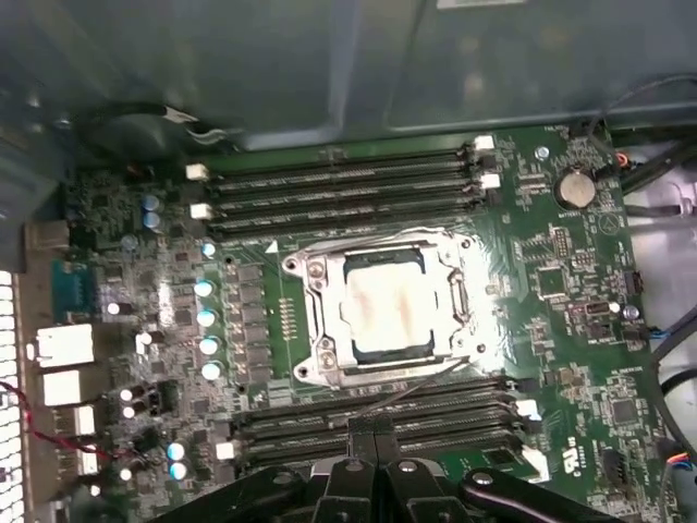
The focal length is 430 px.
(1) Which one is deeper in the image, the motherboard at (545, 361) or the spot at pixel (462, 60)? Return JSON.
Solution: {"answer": "motherboard at (545, 361)"}
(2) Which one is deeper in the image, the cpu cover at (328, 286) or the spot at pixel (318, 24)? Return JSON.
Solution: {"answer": "cpu cover at (328, 286)"}
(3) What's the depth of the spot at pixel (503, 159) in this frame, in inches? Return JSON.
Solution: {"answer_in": 9.5}
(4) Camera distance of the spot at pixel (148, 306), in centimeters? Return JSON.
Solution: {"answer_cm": 22.0}
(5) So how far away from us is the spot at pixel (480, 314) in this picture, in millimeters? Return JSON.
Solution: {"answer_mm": 231}
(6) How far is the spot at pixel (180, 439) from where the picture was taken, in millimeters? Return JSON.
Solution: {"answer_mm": 214}
